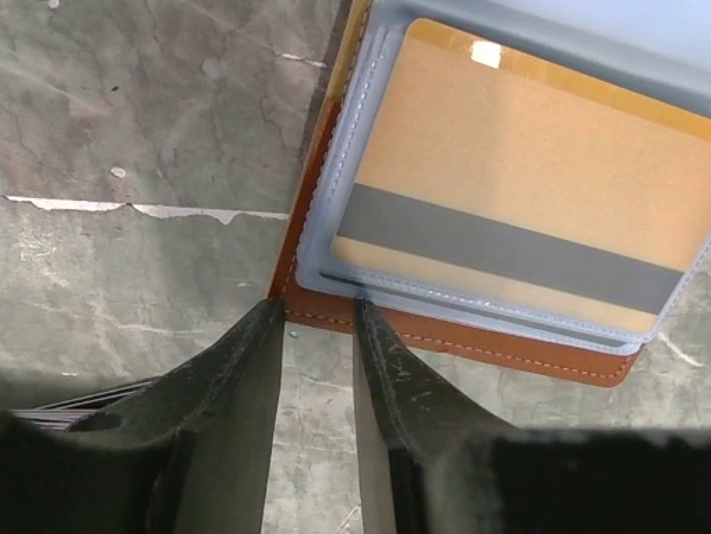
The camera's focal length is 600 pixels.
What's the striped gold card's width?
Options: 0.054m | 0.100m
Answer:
0.054m
